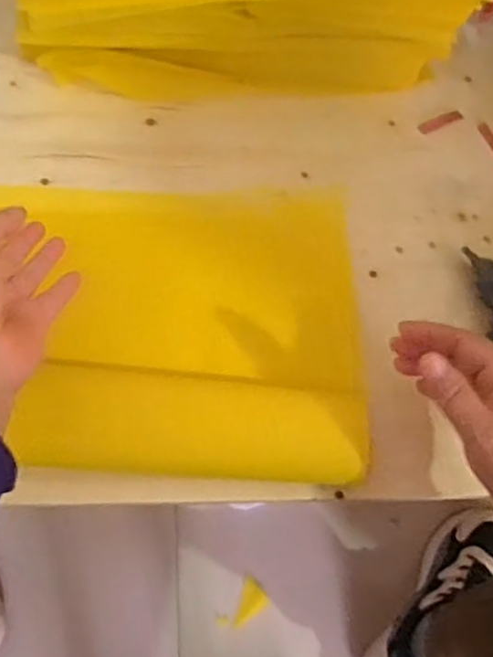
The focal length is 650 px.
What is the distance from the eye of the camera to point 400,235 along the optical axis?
1.769 feet

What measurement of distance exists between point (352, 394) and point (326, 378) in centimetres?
2.0

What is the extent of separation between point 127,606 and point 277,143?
58.0 cm

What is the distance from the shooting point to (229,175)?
53.1 cm

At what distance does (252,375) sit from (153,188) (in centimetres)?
16.9

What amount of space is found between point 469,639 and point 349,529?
22.6cm

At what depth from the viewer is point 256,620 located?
32.43 inches

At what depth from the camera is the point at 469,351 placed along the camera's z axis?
0.413m

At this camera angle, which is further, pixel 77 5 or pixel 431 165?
pixel 431 165

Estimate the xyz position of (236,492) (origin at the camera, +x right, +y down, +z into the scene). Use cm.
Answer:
(-0.9, 10.6, 45.8)

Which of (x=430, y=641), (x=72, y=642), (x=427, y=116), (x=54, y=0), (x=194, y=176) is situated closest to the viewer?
(x=54, y=0)

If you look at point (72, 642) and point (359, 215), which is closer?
point (359, 215)

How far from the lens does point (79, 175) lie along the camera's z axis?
515mm

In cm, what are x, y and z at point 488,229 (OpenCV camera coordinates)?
(19.9, -8.4, 55.4)

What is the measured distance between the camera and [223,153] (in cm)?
54.2

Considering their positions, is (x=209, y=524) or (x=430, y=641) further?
(x=209, y=524)

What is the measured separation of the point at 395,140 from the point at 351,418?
10.16 inches

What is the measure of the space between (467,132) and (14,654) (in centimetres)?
72.3

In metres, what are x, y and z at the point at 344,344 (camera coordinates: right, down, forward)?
(0.069, 0.009, 0.484)

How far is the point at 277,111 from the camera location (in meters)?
0.566

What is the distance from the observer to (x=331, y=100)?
57.8cm

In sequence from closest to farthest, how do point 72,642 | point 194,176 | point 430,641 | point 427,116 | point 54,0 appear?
point 54,0 < point 194,176 < point 427,116 < point 430,641 < point 72,642

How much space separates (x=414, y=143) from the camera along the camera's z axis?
577 mm
